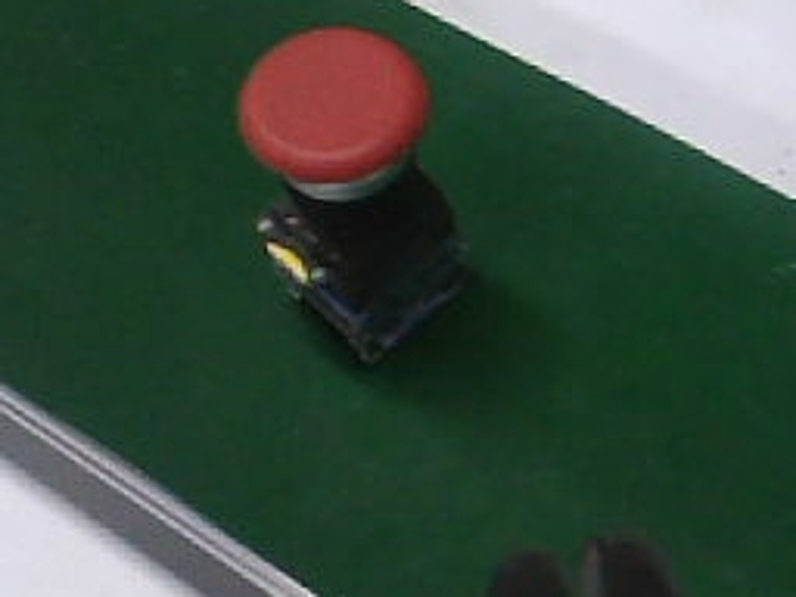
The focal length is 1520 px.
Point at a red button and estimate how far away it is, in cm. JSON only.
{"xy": [334, 104], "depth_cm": 29.8}
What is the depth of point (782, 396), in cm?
34.2
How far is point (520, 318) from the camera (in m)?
0.353
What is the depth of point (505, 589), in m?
0.105
